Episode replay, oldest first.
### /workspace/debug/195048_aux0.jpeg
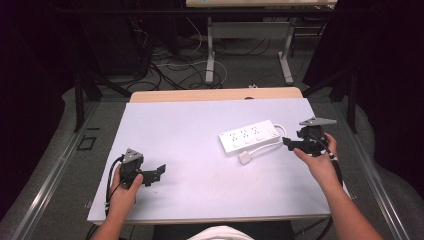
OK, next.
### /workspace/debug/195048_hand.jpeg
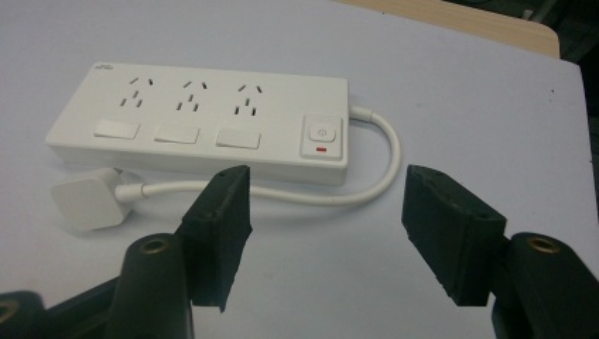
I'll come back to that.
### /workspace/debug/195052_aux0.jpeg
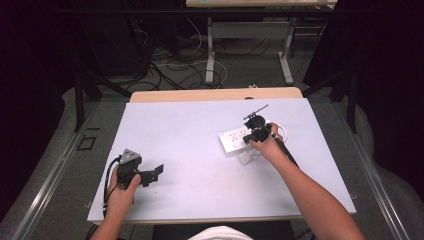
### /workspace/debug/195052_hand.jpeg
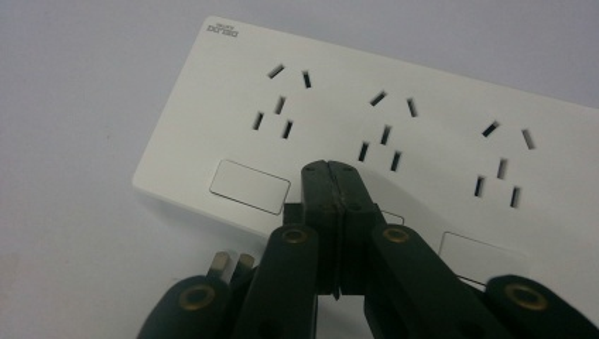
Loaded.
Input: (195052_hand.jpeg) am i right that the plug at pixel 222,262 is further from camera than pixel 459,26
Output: no
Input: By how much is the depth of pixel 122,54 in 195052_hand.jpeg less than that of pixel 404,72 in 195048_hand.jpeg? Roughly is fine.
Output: 12 cm
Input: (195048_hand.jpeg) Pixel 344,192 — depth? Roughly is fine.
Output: around 22 cm
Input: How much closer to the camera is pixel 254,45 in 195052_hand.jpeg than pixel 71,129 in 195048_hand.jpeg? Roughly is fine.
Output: 8 cm
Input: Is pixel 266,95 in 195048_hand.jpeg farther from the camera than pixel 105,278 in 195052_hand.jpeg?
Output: yes
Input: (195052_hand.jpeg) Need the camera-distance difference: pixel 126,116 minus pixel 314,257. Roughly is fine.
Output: around 10 cm
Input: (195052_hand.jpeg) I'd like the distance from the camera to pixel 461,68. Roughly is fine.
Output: around 15 cm
